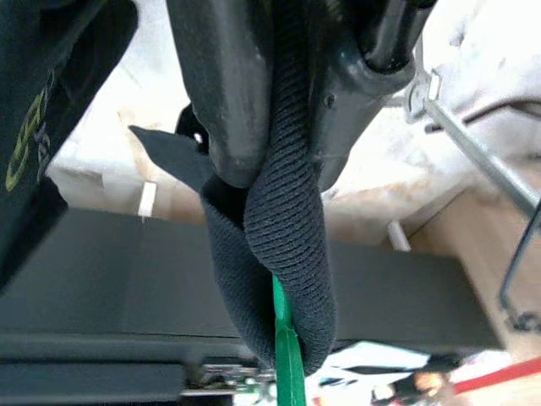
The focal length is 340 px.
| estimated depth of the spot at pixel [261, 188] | 7 centimetres |
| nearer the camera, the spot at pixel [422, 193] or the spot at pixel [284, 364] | the spot at pixel [284, 364] |
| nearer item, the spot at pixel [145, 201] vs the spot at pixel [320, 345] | the spot at pixel [320, 345] |
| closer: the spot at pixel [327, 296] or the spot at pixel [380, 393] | the spot at pixel [327, 296] |
